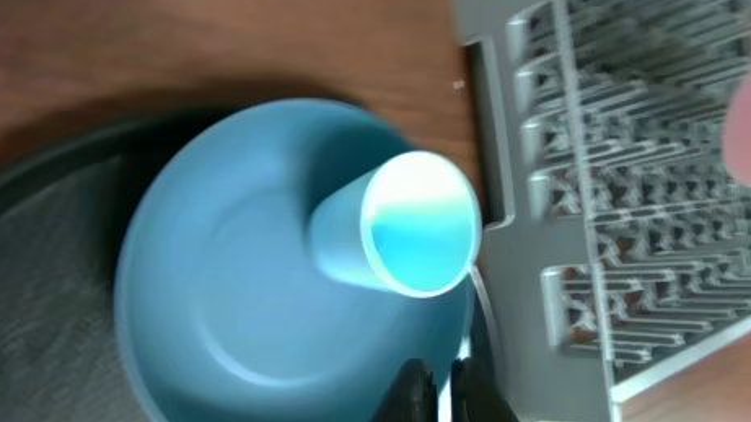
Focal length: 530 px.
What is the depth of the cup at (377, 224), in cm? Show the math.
Physical size: about 10.2 cm
Endpoints: (310, 224), (479, 224)
Apparent size = 479 - 310 = 169 px
Depth = focal length * physical size / apparent size = 530 * 10.2 / 169 = 32.0 cm
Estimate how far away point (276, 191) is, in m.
0.317
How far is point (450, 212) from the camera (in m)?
0.307
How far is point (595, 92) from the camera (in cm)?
52.8
